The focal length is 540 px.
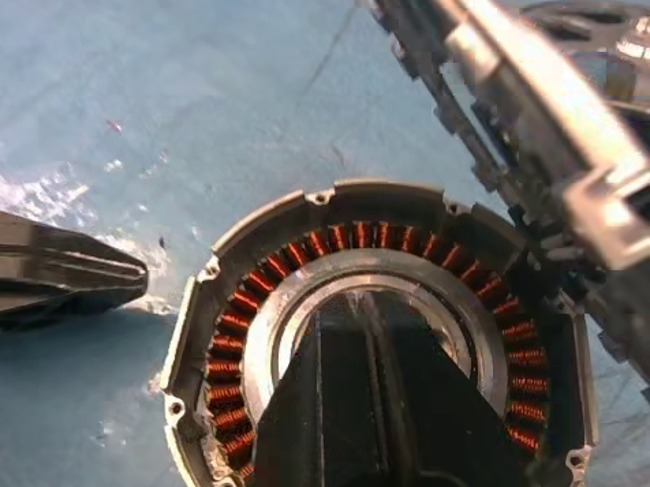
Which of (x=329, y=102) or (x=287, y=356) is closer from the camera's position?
(x=287, y=356)

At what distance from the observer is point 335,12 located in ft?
0.751

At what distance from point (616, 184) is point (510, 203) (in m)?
0.046

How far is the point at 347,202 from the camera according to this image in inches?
5.23

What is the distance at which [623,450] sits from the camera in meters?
0.140

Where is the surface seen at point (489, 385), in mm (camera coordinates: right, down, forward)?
(36, 31, 121)

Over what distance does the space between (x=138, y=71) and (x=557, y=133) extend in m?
0.186

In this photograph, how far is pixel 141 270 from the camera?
0.148 meters

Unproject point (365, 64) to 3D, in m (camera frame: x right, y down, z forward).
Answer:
(0.016, -0.071, 0.216)

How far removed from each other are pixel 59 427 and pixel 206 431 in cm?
5.6

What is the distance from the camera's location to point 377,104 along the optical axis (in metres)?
0.206

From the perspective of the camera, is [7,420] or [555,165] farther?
[7,420]

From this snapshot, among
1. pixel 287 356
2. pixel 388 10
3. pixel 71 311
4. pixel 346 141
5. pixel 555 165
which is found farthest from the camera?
pixel 346 141

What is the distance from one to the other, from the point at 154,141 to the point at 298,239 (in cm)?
9.4

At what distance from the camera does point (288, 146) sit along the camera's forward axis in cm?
19.9

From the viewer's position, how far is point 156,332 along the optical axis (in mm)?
161

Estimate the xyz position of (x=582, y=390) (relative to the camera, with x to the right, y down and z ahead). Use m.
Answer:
(0.054, 0.031, 0.114)

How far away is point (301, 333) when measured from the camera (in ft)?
0.396

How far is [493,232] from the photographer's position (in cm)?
12.8

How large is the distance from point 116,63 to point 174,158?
5.8 cm

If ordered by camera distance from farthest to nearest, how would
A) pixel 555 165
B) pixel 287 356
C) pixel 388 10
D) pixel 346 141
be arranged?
1. pixel 346 141
2. pixel 287 356
3. pixel 388 10
4. pixel 555 165

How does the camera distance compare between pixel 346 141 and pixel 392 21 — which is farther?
pixel 346 141

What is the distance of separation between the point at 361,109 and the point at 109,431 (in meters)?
0.140
